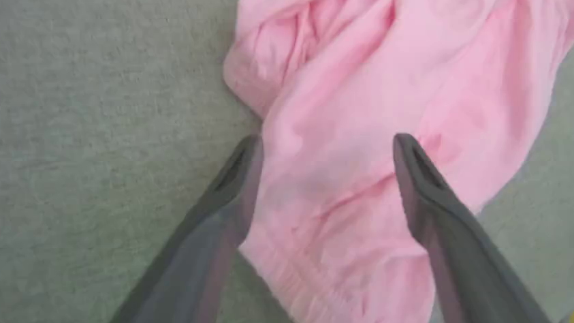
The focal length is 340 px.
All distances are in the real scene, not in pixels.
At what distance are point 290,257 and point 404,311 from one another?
0.195ft

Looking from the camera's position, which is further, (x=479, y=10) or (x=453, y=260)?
(x=479, y=10)

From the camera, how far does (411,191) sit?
86 millimetres

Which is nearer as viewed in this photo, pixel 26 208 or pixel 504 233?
pixel 26 208

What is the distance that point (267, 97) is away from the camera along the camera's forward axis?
14.5 centimetres

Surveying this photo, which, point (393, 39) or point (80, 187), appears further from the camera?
point (393, 39)

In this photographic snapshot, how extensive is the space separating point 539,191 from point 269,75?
0.218 m

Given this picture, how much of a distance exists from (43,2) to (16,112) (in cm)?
4.5

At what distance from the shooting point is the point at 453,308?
0.215 ft

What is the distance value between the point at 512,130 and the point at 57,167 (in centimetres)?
21.9

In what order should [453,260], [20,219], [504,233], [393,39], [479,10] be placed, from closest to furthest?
[453,260]
[20,219]
[393,39]
[479,10]
[504,233]

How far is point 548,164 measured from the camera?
23.5 centimetres

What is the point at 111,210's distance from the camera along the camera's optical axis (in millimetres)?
129

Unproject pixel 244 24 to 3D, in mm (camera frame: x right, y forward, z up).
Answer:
(-19, 137, 59)

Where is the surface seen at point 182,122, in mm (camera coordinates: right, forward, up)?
(-43, 140, 17)

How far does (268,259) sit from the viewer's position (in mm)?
138

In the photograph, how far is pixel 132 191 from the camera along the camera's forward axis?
0.431 ft

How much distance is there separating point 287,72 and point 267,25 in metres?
0.023

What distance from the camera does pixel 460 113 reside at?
0.173m

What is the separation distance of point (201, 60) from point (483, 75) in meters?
0.158

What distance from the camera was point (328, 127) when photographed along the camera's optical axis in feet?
0.448

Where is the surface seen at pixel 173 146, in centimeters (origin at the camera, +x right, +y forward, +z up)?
(-4.5, 13.8, 0.7)

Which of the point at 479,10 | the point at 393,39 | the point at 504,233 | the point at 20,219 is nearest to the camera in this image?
the point at 20,219
